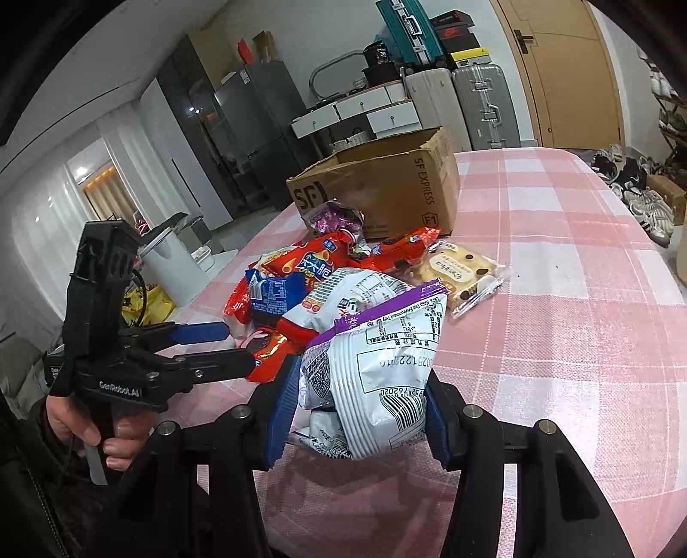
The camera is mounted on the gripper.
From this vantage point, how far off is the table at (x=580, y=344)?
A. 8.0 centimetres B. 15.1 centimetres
B. 15.1 centimetres
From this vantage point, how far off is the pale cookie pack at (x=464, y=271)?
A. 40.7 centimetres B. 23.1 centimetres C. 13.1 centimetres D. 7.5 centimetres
B. 23.1 centimetres
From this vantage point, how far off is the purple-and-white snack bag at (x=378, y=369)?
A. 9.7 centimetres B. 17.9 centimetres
A. 9.7 centimetres
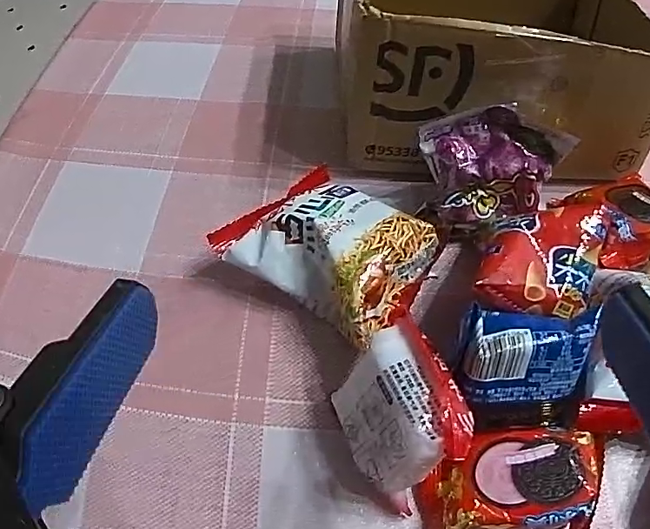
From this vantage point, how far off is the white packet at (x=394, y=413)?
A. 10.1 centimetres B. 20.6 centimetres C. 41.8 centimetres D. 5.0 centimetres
B. 20.6 centimetres
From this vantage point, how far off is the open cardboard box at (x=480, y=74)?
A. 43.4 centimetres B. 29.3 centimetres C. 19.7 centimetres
B. 29.3 centimetres
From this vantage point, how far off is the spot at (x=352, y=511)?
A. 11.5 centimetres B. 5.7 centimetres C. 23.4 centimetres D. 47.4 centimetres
C. 23.4 centimetres
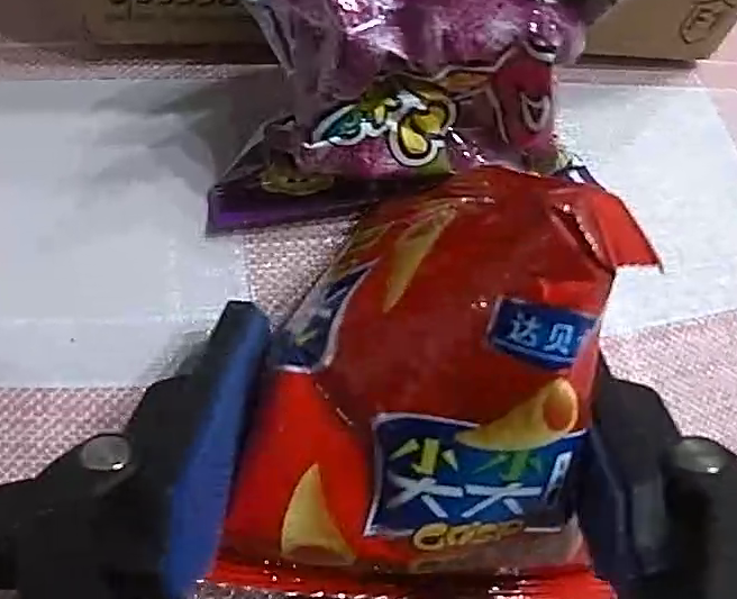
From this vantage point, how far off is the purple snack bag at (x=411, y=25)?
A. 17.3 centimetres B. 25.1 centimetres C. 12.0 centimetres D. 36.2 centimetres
C. 12.0 centimetres
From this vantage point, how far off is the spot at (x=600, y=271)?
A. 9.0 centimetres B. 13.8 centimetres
A. 9.0 centimetres
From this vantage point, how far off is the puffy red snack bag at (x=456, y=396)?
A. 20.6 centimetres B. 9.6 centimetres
B. 9.6 centimetres
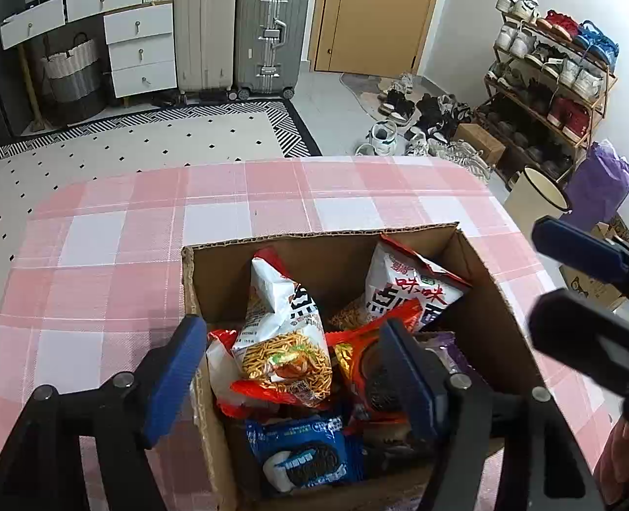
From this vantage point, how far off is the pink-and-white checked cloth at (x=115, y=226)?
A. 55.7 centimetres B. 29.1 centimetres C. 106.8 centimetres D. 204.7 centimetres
B. 29.1 centimetres
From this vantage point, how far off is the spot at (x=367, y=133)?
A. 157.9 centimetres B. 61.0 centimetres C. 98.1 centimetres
A. 157.9 centimetres
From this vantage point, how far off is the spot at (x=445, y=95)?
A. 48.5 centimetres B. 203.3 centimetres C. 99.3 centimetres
B. 203.3 centimetres
